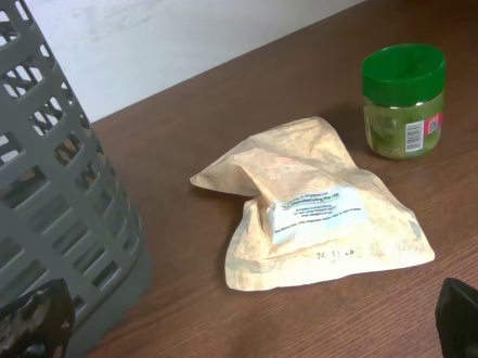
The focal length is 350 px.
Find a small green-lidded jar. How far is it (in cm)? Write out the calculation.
Position in the image: (403, 69)
Edge pixels: (403, 45), (403, 158)
Apparent size = 158 - 45 = 113 px
Real size: about 10.1 cm
Distance = focal length * real size / apparent size = 350 * 10.1 / 113 = 31.3 cm
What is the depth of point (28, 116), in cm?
18.7
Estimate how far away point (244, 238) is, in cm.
26.3
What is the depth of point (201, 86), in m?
0.578
